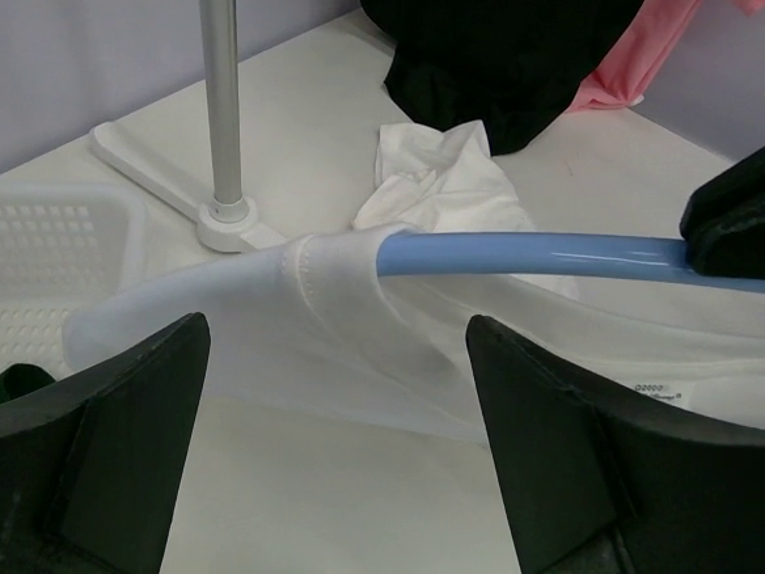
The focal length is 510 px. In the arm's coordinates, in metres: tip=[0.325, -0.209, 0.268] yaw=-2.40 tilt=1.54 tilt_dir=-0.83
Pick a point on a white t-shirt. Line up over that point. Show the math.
White t-shirt: pixel (315, 337)
Where the gripper would land: (341, 330)
Error right in the image ≈ -0.008 m
Error up in the image ≈ -0.001 m
Image right, in the arm's axes = (cos(yaw), sin(yaw)) = (cos(-2.40), sin(-2.40)) = (-0.737, -0.675)
Image up, in the arm's axes = (-sin(yaw), cos(yaw)) = (0.675, -0.737)
Move = error right × image right + error up × image up = -0.008 × (-0.737, -0.675) + (-0.001) × (0.675, -0.737) = (0.005, 0.006) m
Target = tip + move = (0.325, -0.209) + (0.005, 0.006) = (0.330, -0.203) m
Distance to move = √(0.005² + 0.006²) = 0.008 m
Lined up to begin with (within 0.02 m)? 0.008 < 0.02, so yes
